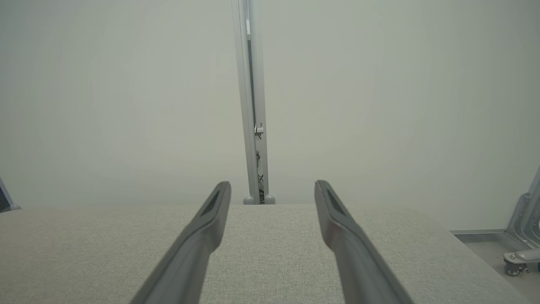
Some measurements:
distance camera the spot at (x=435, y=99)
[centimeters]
Roughly 63.4 cm.

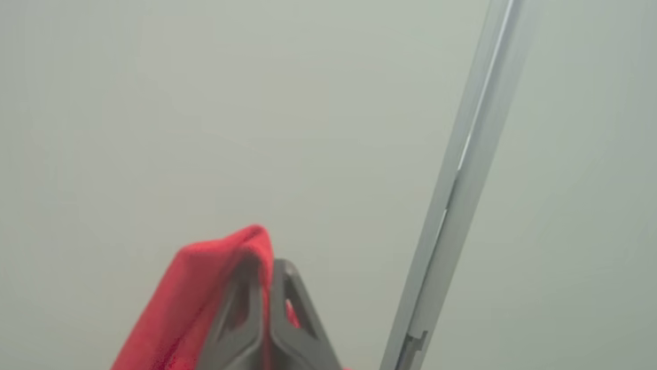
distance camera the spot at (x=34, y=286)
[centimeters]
Roughly 52.1 cm.

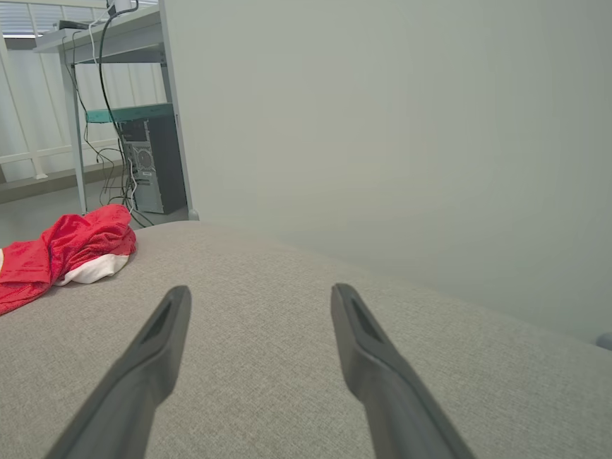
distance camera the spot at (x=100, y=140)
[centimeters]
Roughly 198.5 cm.

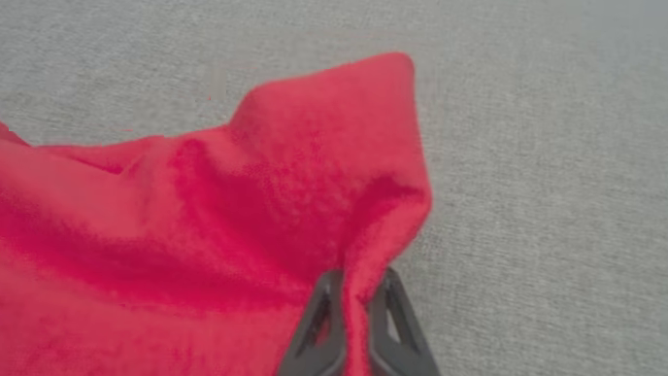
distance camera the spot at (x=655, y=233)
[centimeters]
Roughly 15.6 cm.

